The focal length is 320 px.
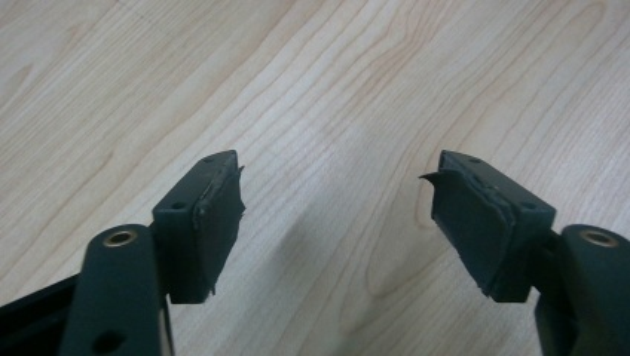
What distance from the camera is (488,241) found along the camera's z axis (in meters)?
0.07

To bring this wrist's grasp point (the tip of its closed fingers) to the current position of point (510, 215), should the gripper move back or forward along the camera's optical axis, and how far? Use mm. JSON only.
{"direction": "back", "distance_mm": 43}

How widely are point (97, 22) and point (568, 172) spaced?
0.25 metres

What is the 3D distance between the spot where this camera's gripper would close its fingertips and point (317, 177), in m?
0.02

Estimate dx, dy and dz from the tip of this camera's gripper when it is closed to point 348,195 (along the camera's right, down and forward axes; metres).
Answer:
(0.003, 0.004, 0.013)

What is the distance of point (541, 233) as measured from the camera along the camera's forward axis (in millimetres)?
68

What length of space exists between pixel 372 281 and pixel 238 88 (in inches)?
4.11

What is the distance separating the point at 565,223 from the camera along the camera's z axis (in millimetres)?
108

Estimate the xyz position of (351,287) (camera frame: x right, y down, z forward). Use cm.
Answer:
(1.3, 3.8, 11.2)

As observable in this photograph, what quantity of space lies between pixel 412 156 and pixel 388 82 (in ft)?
0.12

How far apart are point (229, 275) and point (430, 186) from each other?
82 mm

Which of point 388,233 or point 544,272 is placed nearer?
point 544,272

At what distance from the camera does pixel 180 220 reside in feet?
0.23

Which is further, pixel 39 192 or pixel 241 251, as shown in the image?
pixel 39 192

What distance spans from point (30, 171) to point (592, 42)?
0.26 meters

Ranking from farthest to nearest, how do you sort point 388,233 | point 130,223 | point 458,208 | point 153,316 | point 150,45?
point 150,45, point 130,223, point 388,233, point 458,208, point 153,316

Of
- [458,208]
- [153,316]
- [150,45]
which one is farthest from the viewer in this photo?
[150,45]

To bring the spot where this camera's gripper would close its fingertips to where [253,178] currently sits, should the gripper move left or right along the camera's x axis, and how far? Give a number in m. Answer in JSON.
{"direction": "left", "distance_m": 0.035}

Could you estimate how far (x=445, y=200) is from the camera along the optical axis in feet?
0.31

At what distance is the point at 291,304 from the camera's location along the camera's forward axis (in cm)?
11.3

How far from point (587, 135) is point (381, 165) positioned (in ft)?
0.25

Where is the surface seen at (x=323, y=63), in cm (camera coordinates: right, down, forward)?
(0.4, -5.3, 14.9)

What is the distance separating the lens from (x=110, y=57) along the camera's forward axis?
17.6 cm

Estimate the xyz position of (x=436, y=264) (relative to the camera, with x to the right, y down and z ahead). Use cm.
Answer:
(4.1, 3.0, 11.0)

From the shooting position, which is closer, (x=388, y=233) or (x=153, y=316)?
(x=153, y=316)

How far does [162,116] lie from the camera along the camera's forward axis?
0.506ft

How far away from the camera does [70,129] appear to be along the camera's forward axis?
16.2 cm
